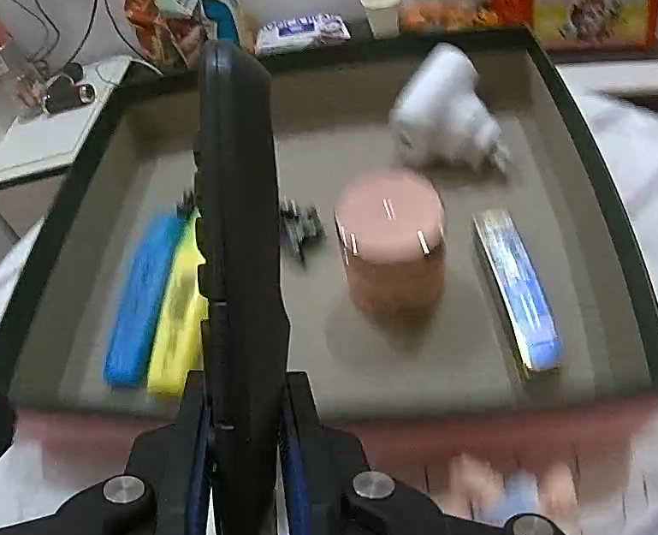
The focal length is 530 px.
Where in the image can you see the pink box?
(495, 391)

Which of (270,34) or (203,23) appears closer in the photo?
(203,23)

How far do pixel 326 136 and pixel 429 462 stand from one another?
218 millimetres

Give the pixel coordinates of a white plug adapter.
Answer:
[446, 108]

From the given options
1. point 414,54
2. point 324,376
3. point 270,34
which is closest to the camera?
point 324,376

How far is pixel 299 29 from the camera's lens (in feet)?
3.413

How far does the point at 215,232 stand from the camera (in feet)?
0.277

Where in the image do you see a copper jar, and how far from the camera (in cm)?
[390, 253], 20.4 cm

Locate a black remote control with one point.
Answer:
(240, 219)

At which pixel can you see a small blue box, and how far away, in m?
[518,288], 0.226 m

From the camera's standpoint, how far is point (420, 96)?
271 millimetres

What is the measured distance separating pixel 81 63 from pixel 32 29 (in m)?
0.158

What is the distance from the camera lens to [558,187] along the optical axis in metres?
0.270

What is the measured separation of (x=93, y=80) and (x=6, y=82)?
206 millimetres

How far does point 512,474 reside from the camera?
179mm

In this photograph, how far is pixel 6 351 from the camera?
0.214 m

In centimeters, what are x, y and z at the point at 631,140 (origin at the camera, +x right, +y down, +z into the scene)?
(19.4, -7.6, 28.7)

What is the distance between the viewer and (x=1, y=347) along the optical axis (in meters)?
0.212

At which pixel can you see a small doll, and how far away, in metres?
(510, 489), 0.164 metres

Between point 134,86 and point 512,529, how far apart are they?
1.135 feet

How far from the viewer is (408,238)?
0.205 m

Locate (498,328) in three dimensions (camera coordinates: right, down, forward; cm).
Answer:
(7.8, 2.8, 23.3)

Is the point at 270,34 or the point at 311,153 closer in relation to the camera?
the point at 311,153
